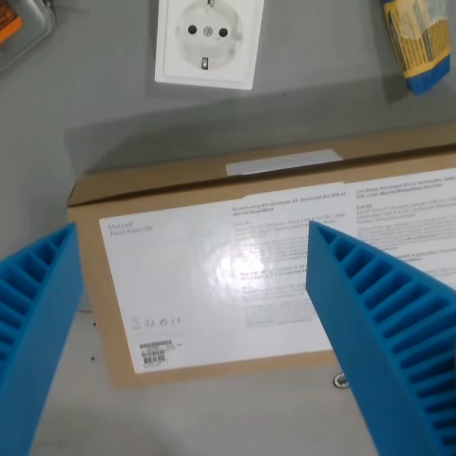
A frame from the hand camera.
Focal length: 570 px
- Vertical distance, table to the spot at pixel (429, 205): 61 millimeters
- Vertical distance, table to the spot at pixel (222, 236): 62 millimeters
